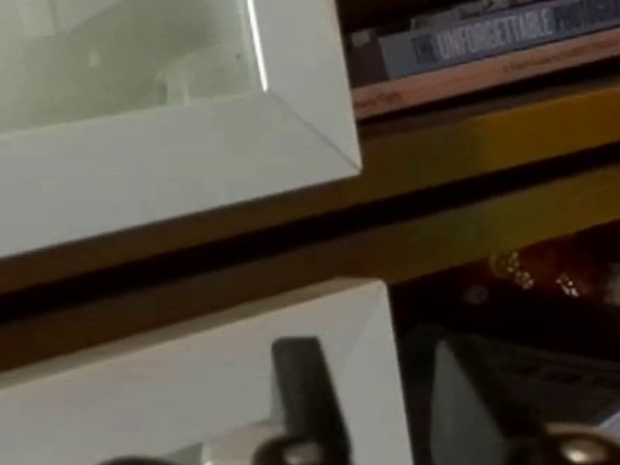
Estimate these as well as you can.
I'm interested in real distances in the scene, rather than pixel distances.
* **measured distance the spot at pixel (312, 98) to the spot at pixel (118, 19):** 47 mm
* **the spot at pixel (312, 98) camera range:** 240 mm
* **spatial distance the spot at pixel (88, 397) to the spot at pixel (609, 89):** 195 mm
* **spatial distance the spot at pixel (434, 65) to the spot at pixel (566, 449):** 334 mm
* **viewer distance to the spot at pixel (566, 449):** 132 mm
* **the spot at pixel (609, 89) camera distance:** 328 mm
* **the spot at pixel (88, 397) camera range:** 206 mm
